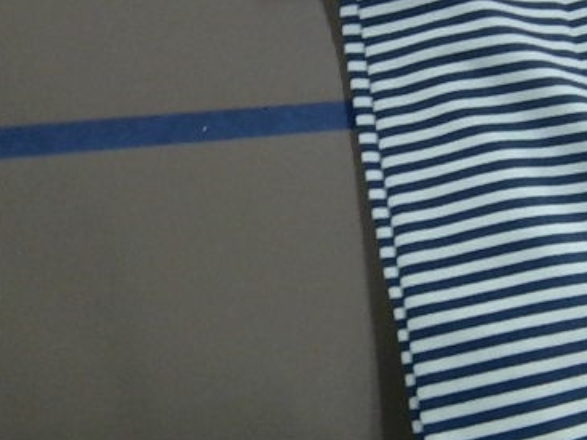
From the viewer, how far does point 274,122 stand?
230 millimetres

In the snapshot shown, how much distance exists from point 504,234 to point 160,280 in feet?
0.333

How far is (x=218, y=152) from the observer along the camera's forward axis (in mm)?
226

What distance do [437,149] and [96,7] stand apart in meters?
0.115

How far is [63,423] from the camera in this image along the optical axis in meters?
0.201

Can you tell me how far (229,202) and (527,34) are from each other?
0.112m

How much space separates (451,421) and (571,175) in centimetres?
8.6

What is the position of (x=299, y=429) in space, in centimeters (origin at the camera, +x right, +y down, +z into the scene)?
(0.2, 5.7, 20.6)

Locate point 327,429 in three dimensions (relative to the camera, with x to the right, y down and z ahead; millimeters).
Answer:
(9, 58, 207)

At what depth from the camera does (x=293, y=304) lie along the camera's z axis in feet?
0.706

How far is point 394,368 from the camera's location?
214mm

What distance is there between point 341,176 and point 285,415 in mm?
72

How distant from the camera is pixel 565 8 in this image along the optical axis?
24.7 centimetres

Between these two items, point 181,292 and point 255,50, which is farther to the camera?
point 255,50

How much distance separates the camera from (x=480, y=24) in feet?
0.779

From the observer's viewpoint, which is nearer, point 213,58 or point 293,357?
point 293,357

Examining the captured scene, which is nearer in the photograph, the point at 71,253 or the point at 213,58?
the point at 71,253

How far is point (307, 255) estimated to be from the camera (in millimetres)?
220

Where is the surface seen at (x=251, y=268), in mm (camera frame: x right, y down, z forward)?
(-12, 14, 217)

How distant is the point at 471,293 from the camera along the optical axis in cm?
21.6
